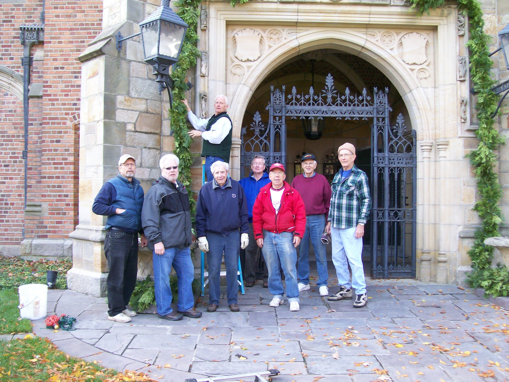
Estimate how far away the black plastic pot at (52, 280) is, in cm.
563.7
